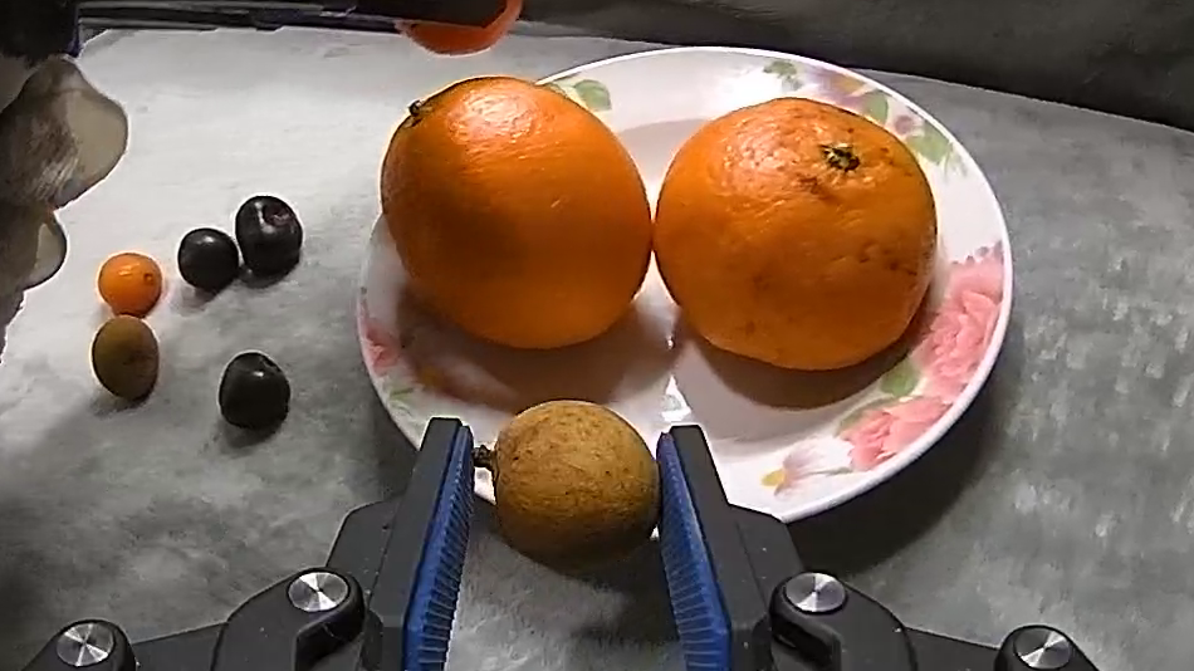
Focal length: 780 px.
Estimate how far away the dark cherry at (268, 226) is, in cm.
28.5
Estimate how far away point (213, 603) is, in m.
0.18
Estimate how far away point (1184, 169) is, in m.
0.22
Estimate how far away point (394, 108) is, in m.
0.34
